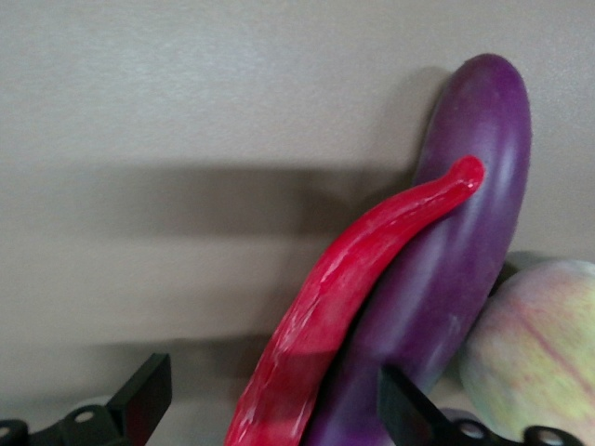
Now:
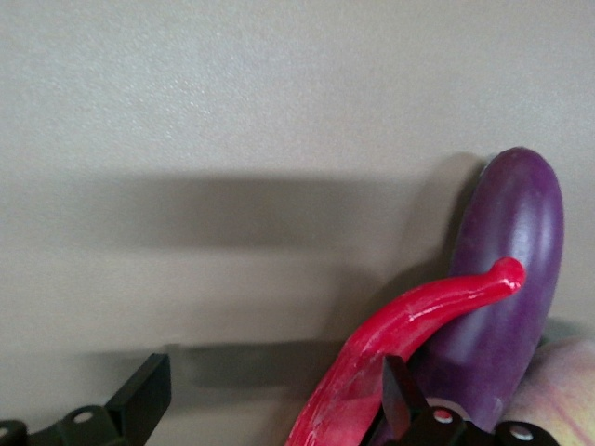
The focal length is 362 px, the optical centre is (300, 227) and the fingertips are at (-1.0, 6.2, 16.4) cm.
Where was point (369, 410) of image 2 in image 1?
[333, 337]
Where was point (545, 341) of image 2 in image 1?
[519, 268]
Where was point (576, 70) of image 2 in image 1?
out of view
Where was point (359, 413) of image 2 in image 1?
[322, 342]
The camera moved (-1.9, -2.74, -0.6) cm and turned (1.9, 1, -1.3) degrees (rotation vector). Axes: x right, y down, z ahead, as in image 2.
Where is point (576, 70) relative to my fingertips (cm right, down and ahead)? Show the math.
Match in image 1: out of view, so can't triangulate
Depth by eye: about 15.7 cm
Right of the camera: about 12.1 cm
Down from the camera: about -6.9 cm
Offset = (right, down, depth) - fingertips = (12.1, -6.9, 15.7) - (-1.0, 6.2, 16.4) = (13.1, -13.1, -0.7) cm
Between the fingers? no
